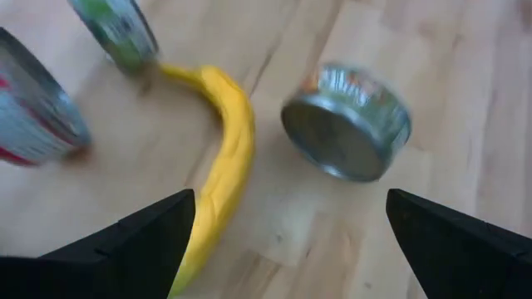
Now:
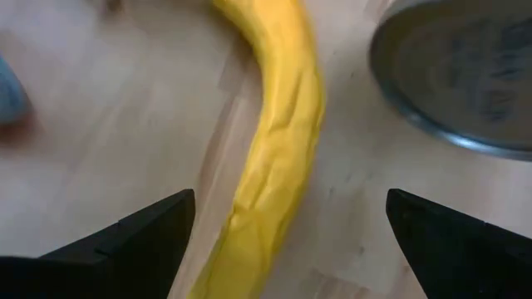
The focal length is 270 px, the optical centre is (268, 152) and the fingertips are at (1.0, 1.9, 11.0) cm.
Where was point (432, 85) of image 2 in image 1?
[311, 139]
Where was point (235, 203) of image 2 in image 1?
[201, 193]
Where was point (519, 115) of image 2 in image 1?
[349, 156]
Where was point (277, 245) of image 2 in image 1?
[221, 215]
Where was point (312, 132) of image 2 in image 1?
[246, 160]
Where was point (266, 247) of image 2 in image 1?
[215, 215]
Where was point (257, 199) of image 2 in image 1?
[212, 191]
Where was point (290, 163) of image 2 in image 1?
[232, 173]
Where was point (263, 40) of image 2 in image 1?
[225, 113]
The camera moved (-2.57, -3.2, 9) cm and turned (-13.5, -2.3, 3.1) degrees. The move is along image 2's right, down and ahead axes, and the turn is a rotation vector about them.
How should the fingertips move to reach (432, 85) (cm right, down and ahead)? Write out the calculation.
In image 1: (311, 139)
Lens distortion: small
Without the rotation = (311, 139) rotated by (13.5, 2.3, -3.1) degrees = (322, 70)
Disparity in x = 322 - 432 = -110 px
Pixels from centre = 322 - 268 = 54 px
Depth = (focal length * move right - pixels from centre * move ahead) / disparity = (270 * (-2.57) - 54 * 9) / (-110) = (-693.9 - 486) / (-110) = -1179.9 / (-110) = 10.7 cm
Right of the camera = (x - centre x) * depth / focal length = (432 - 268) * 10.7 / 270 = 6.5 cm
Down from the camera = (y - centre y) * depth / focal length = (85 - 152) * 10.7 / 270 = -2.7 cm
From the fingertips = (right, down, depth) - fingertips = (6.5, -2.7, 10.7) - (1.0, 1.9, 11.0) = (5.5, -4.6, -0.3) cm
Between the fingers? no
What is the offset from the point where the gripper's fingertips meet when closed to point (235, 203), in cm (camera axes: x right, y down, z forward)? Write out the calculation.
In image 1: (201, 193)
Lens distortion: small
Without the rotation = (201, 193) rotated by (13.5, 2.3, -3.1) degrees = (214, 132)
Disparity in y = 132 - 203 = -71 px
Pixels from centre = 132 - 152 = -20 px
Depth = (focal length * move down - pixels from centre * move ahead) / disparity = (270 * (-3.2) - (-20) * 9) / (-71) = (-864 - (-180)) / (-71) = -684 / (-71) = 9.6 cm
Right of the camera = (x - centre x) * depth / focal length = (235 - 268) * 9.6 / 270 = -1.2 cm
Down from the camera = (y - centre y) * depth / focal length = (203 - 152) * 9.6 / 270 = 1.8 cm
From the fingertips = (right, down, depth) - fingertips = (-1.2, 1.8, 9.6) - (1.0, 1.9, 11.0) = (-2.2, -0.1, -1.4) cm
Between the fingers? maybe
